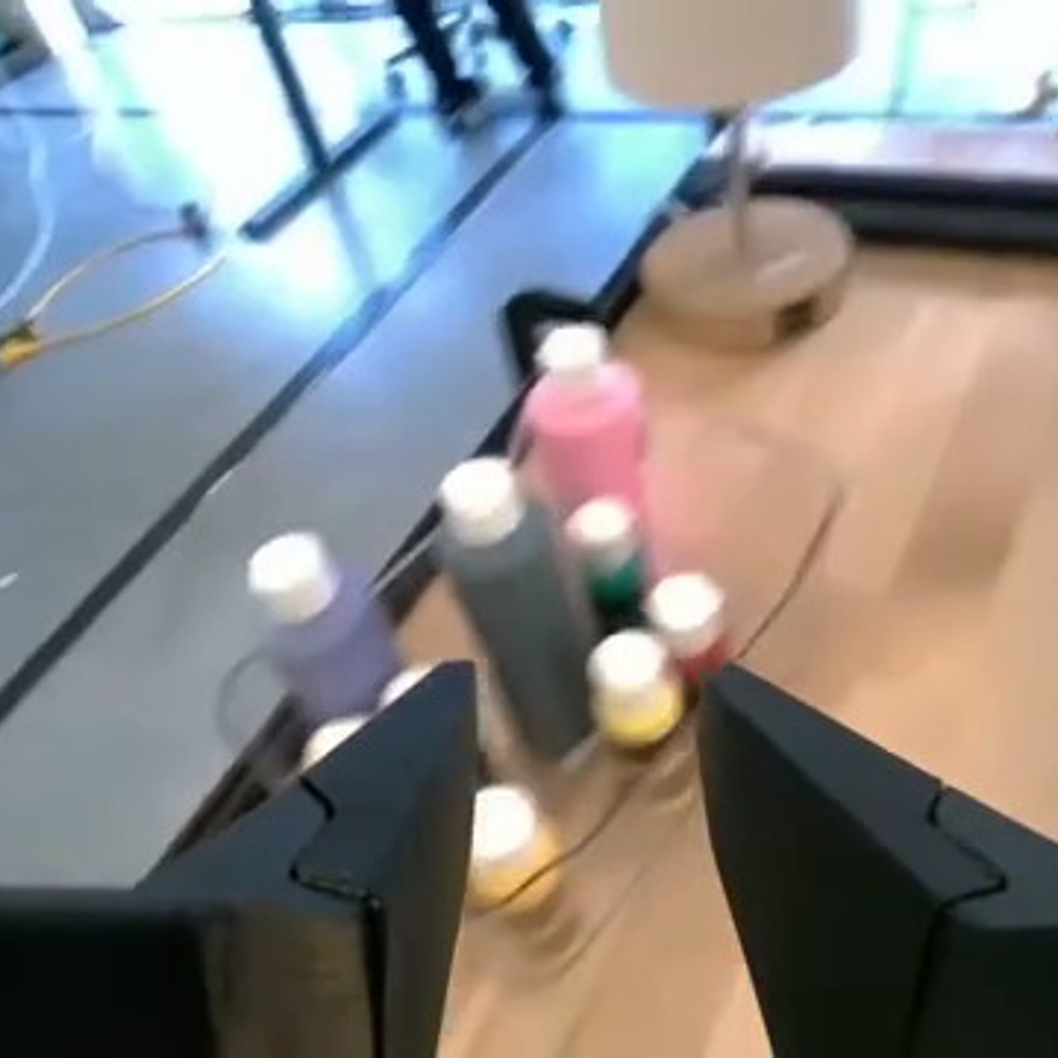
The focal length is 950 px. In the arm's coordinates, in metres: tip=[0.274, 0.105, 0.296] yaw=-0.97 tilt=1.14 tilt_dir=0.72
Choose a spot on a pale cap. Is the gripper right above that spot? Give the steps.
Pale cap: pixel (571, 348)
Going straight down, the gripper lands: below the picture
Gap right in the picture ≈ -0.014 m
Gap up in the picture ≈ 0.281 m
Picture right, in the arm's axes = (cos(yaw), sin(yaw)) = (cos(-0.97), sin(-0.97)) = (0.565, -0.825)
Picture up, in the arm's axes = (-sin(yaw), cos(yaw)) = (0.825, 0.565)
Move = gap right × picture right + gap up × picture up = -0.014 × (0.565, -0.825) + 0.281 × (0.825, 0.565) = (0.224, 0.170) m
Target = tip + move = (0.274, 0.105) + (0.224, 0.170) = (0.498, 0.275) m
Distance to move = √(0.224² + 0.170²) = 0.281 m
Lined up (within 0.02 m)? 0.281 ≥ 0.02, so no
